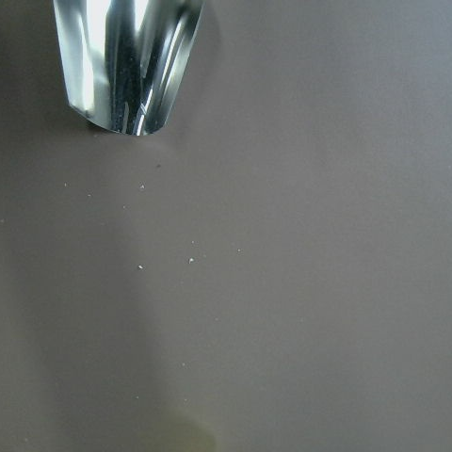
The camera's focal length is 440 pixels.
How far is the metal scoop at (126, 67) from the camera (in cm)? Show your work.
Physical size ≈ 8.1 cm
Endpoints: (62, 67), (185, 67)
Size in pixels = 185 − 62 = 123 px
Distance = focal length × physical size / size in pixels = 440 × 8.1 / 123 = 29.0 cm
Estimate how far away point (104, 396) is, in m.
0.352
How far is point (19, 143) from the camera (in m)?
0.319
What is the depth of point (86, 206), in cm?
33.0
